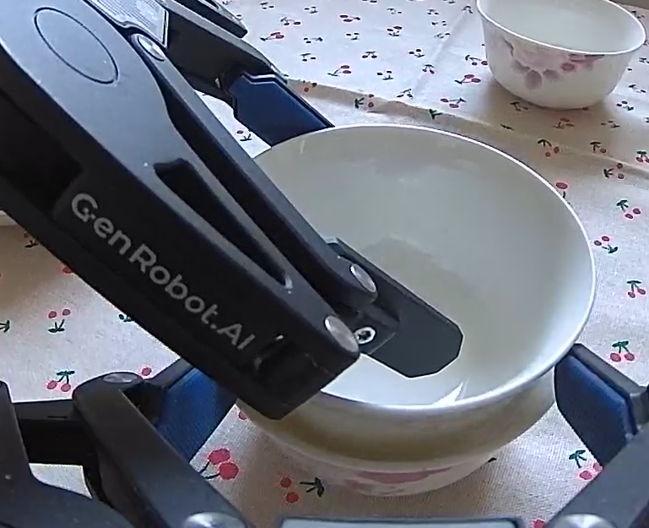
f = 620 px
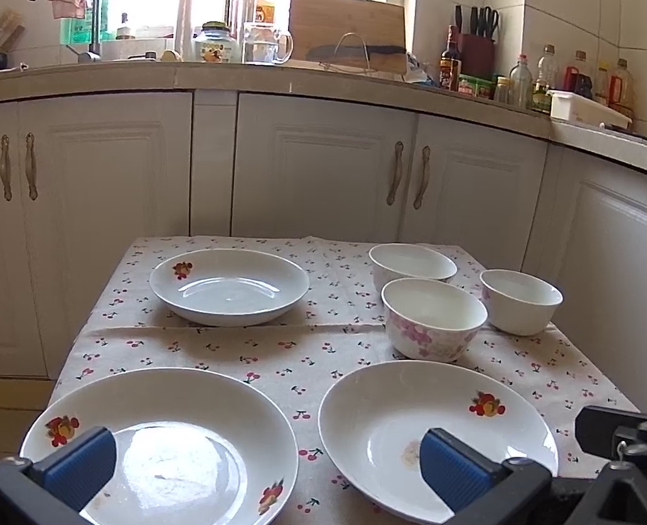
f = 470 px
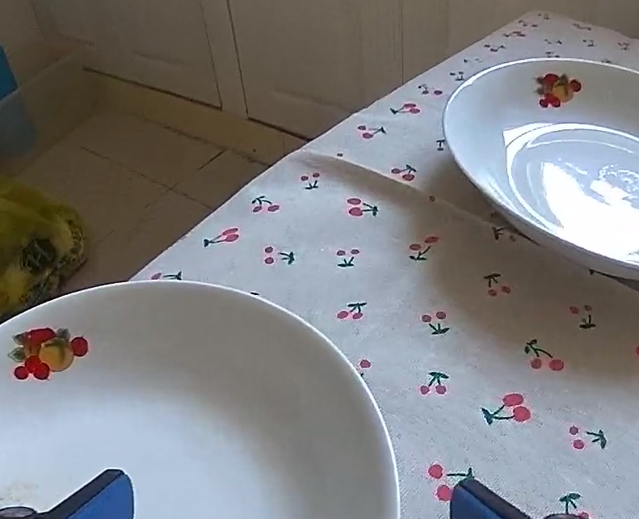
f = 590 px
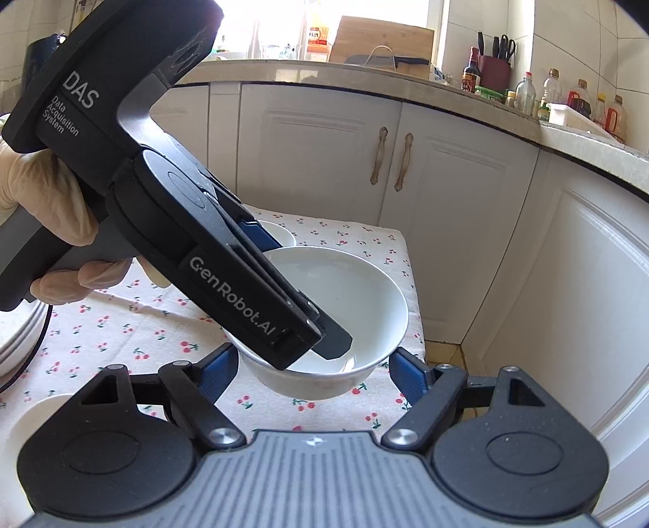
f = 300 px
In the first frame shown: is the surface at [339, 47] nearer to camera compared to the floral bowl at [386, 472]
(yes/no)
No.

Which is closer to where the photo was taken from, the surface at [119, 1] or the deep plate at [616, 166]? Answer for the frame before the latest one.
That would be the deep plate at [616, 166].

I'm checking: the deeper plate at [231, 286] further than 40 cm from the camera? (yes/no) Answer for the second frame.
Yes.

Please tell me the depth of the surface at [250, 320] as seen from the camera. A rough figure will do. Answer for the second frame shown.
Close to 45 cm.

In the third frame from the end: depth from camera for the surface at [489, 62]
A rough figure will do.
132 cm or so.

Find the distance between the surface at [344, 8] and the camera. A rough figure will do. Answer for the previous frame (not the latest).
I'd say 89 cm.

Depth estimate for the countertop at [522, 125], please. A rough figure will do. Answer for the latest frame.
49 cm from the camera.

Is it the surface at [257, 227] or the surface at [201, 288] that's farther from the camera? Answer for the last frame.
The surface at [257, 227] is further away.

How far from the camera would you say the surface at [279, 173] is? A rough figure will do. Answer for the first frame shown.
I'd estimate 18 cm.

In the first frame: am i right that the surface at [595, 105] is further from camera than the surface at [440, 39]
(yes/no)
No.

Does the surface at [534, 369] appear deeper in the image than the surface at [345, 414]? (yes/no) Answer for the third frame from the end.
Yes.

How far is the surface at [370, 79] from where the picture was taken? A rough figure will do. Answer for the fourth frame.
About 51 cm from the camera.

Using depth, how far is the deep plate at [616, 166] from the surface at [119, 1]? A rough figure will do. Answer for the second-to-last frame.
About 126 cm.

